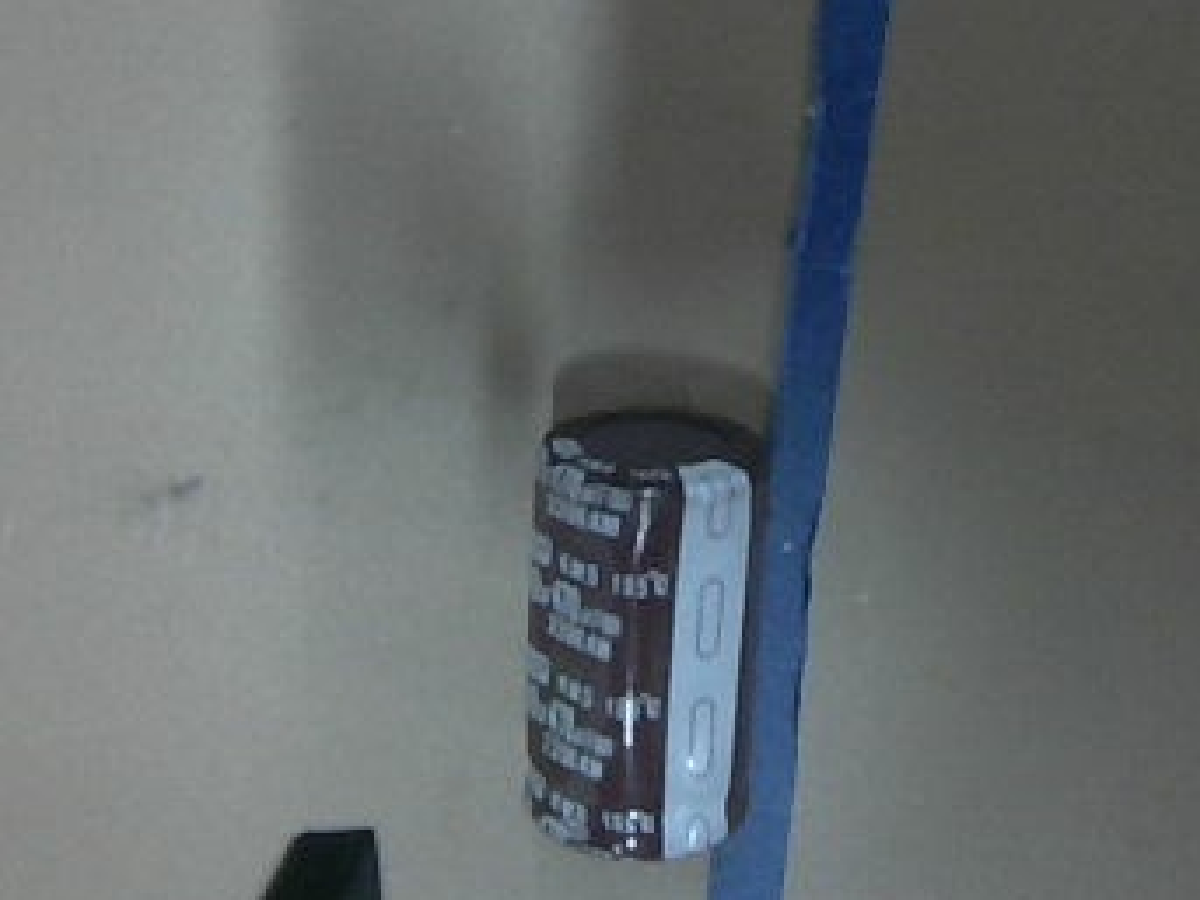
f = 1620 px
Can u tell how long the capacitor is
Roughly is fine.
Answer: 2 inches
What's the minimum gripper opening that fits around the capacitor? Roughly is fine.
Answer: 1 inch
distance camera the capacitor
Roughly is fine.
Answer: 8 inches
